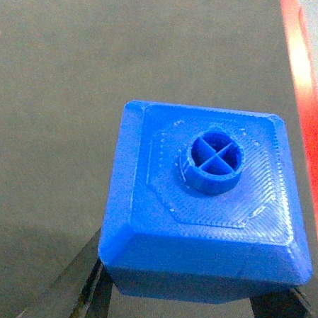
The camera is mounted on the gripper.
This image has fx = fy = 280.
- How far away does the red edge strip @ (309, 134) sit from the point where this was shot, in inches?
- Looks like 12.7 inches.
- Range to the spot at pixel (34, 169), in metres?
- I'd estimate 0.274 metres.
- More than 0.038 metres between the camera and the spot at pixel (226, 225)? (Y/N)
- Y
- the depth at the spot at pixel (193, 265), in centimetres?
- Roughly 6.5 centimetres from the viewpoint.
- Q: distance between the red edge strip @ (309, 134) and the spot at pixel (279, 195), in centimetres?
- That's roughly 29.2 centimetres.
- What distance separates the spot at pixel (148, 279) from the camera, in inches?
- It's roughly 2.8 inches from the lens.
